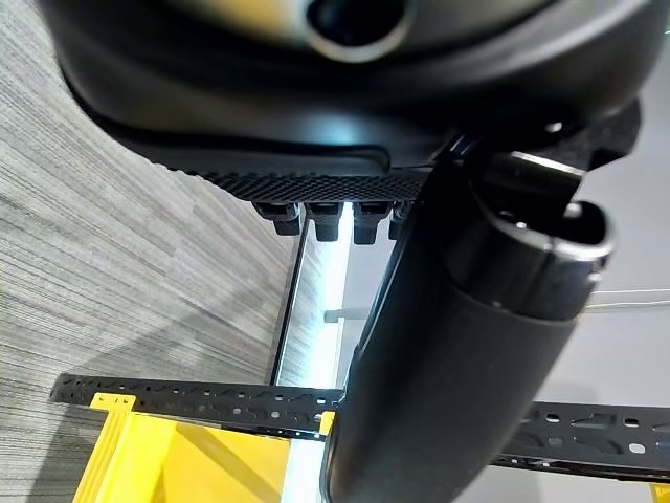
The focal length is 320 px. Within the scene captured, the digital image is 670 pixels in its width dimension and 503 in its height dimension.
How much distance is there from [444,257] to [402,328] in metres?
0.018

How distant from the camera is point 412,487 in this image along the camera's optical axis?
81 millimetres

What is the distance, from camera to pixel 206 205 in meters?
0.803

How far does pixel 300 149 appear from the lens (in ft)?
0.188

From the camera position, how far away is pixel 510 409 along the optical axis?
0.065 metres

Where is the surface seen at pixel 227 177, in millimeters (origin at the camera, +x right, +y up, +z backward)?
(-31, 22, -78)

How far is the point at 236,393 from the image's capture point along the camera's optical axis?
392 mm

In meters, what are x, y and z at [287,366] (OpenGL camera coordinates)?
(-0.214, -0.330, -1.049)

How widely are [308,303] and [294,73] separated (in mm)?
1151

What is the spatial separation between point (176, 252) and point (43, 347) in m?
0.294

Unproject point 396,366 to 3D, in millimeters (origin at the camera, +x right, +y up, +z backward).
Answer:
(10, -21, -67)

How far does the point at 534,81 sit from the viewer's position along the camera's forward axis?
0.045 metres

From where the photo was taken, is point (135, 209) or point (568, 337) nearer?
point (568, 337)

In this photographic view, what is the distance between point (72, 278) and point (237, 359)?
1.482 feet

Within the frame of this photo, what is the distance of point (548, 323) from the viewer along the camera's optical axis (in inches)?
2.19

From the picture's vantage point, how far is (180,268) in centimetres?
72.4

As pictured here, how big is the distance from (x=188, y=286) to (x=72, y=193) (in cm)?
28.8

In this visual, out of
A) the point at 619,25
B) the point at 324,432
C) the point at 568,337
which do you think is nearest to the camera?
the point at 619,25

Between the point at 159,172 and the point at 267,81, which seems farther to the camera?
the point at 159,172

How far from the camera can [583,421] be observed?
29.0 cm

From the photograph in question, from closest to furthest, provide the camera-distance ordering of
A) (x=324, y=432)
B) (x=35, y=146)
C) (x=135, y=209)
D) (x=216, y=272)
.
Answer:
(x=324, y=432) < (x=35, y=146) < (x=135, y=209) < (x=216, y=272)

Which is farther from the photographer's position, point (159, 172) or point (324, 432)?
point (159, 172)

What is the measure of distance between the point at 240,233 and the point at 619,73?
94.0cm
